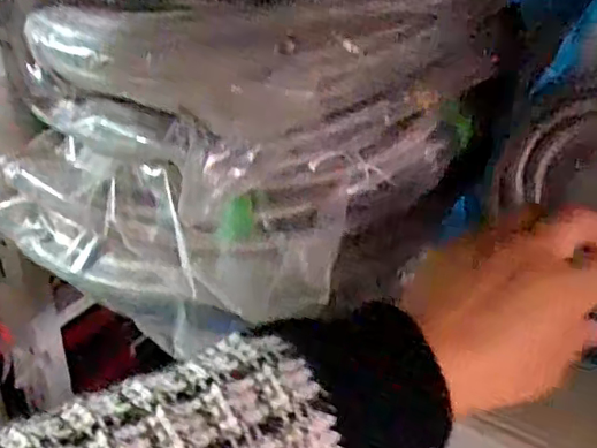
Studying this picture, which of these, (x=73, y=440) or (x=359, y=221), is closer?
(x=73, y=440)

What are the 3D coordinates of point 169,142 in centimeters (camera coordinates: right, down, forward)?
(-7.4, -4.7, 38.8)

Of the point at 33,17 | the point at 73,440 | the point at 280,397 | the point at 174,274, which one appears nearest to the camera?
the point at 73,440

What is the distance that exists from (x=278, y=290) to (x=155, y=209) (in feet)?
0.295

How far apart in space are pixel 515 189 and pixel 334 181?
4.70 inches

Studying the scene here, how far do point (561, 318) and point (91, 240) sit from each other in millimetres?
267

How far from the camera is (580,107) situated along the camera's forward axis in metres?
0.437

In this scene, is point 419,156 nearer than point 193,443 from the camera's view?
No

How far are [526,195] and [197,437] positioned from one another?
27.4cm

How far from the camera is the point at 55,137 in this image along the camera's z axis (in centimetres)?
47.1

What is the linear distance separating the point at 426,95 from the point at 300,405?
25.1 cm

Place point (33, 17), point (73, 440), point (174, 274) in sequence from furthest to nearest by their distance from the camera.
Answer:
point (33, 17) → point (174, 274) → point (73, 440)

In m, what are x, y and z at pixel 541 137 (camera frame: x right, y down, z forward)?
(0.154, -0.055, 0.441)

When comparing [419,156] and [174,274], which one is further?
[419,156]

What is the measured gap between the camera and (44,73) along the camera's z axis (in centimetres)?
44.8

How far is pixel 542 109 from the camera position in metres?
0.449

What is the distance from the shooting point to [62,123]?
461 mm

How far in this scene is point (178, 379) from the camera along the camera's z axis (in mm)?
282

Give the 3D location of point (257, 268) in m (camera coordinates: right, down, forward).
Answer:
(-0.023, 0.025, 0.377)

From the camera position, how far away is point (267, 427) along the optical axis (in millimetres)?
268

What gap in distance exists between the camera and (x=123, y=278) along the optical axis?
0.398 m

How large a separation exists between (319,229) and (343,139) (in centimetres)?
6.1

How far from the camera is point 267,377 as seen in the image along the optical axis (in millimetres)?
281
